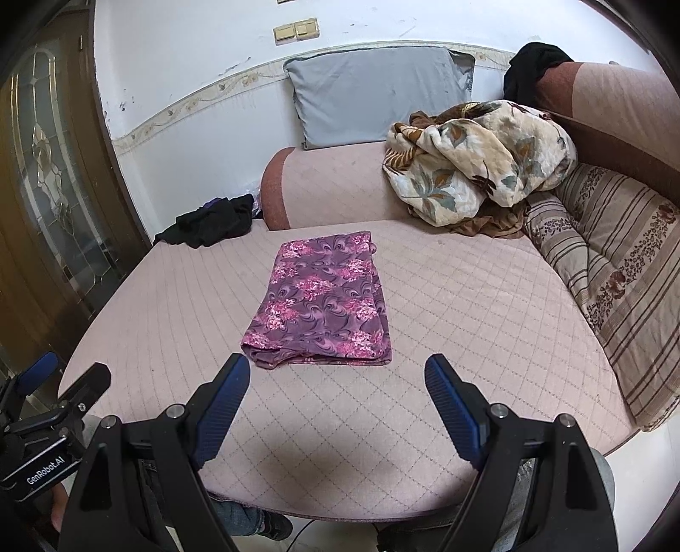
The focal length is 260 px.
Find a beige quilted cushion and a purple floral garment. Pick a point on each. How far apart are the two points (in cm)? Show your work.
Beige quilted cushion: pixel (319, 441), depth ≈ 28.7 cm
Purple floral garment: pixel (322, 311), depth ≈ 41.1 cm
Offset across the image ≈ 15.7 cm
Depth offset = 41.1 − 28.7 = 12.4 cm
Total distance = √(offset across the image² + depth offset²) = √(15.7² + 12.4²) = 20.0 cm
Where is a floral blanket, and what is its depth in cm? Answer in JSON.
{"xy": [504, 150], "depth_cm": 44.5}
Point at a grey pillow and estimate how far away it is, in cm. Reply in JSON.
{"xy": [350, 94], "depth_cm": 70.3}
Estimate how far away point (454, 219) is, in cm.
58.4
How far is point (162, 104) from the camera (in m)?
0.797
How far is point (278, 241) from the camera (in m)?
0.744
